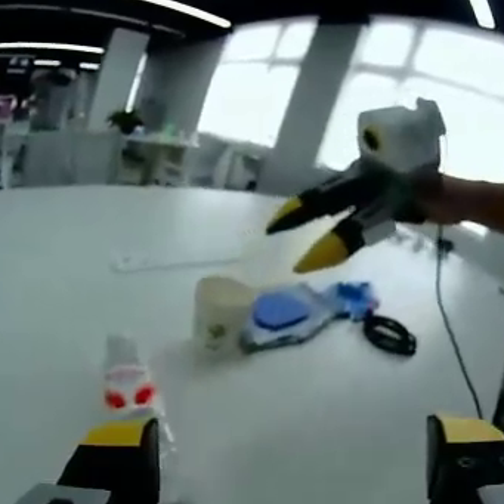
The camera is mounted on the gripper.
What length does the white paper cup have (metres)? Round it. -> Estimated 0.10 meters.
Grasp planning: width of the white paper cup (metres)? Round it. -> 0.06 meters, roughly.
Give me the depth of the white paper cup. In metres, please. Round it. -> It's roughly 0.34 meters from the lens.
